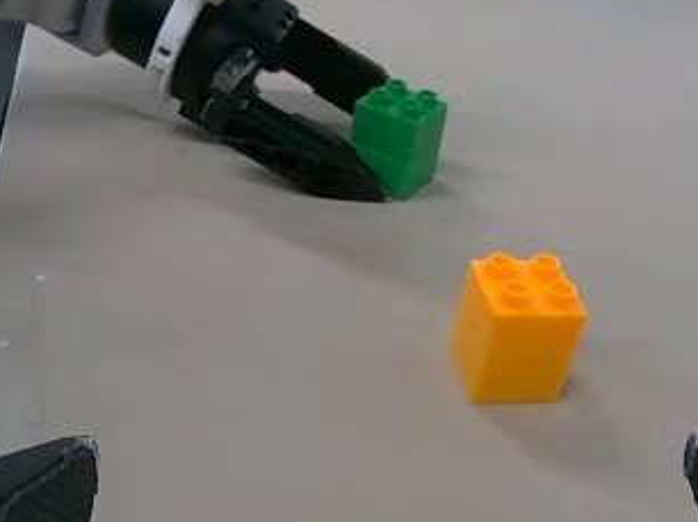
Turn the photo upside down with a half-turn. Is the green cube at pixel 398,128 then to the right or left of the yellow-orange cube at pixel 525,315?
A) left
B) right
B
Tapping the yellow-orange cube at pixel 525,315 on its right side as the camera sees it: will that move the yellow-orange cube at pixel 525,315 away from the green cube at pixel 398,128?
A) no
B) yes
A
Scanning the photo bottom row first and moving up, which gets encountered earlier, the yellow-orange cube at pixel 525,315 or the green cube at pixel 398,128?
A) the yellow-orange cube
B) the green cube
A
